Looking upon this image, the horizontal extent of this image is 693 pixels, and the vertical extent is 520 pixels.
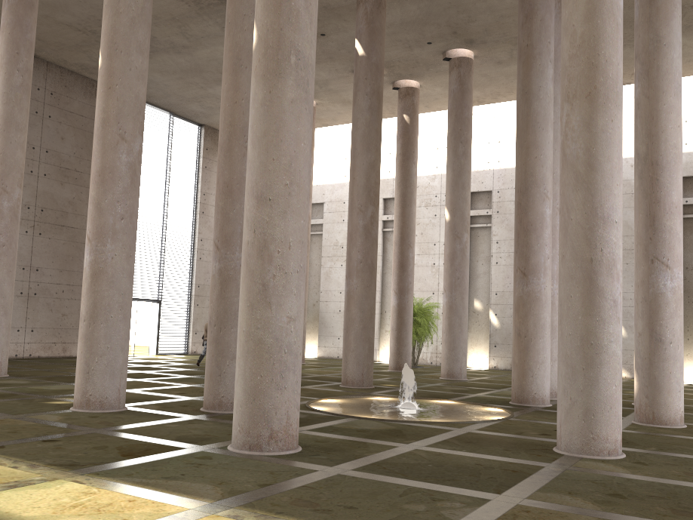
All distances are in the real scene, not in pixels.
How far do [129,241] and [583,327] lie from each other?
7231 mm

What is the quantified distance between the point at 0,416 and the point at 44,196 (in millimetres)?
15731

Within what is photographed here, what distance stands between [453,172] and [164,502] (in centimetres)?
1712

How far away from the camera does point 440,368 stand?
26.2 m

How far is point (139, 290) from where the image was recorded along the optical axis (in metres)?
27.5

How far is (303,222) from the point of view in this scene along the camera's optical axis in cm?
817

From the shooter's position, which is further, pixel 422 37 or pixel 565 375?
pixel 422 37

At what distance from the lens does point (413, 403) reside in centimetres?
1266

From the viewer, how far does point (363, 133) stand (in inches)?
676

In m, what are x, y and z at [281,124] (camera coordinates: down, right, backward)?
(-1.62, -0.78, -8.07)

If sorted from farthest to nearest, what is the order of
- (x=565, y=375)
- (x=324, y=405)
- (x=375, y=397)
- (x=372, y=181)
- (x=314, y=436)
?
(x=372, y=181)
(x=375, y=397)
(x=324, y=405)
(x=314, y=436)
(x=565, y=375)

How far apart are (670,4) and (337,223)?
2063 centimetres

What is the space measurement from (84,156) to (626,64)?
19562 millimetres

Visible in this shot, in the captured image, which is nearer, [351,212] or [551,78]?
[551,78]

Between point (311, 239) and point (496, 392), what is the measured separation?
17.2 meters

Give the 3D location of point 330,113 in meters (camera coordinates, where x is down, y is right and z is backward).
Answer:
(-6.23, -0.67, -28.55)

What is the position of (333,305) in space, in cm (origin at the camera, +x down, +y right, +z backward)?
(211, -59, -3110)

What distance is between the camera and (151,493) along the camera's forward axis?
5.78 metres

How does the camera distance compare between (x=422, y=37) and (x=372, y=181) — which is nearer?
(x=372, y=181)

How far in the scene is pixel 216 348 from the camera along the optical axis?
11.2 metres

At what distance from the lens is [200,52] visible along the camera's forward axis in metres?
22.7

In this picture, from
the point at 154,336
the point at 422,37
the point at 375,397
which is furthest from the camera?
the point at 154,336

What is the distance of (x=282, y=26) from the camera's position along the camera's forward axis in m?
8.20
